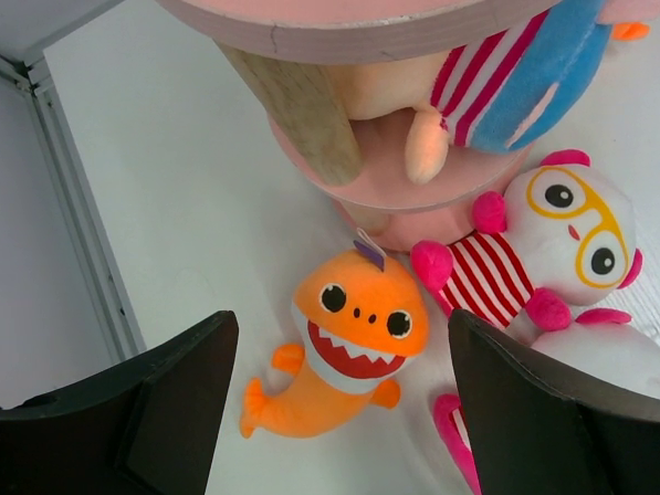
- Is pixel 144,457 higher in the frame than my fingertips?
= no
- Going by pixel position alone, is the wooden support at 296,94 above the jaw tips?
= yes
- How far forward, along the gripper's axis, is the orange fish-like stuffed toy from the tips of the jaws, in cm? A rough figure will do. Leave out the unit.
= 11
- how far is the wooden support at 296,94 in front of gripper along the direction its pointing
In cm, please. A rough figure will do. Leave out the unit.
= 7
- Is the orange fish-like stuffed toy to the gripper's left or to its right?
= right
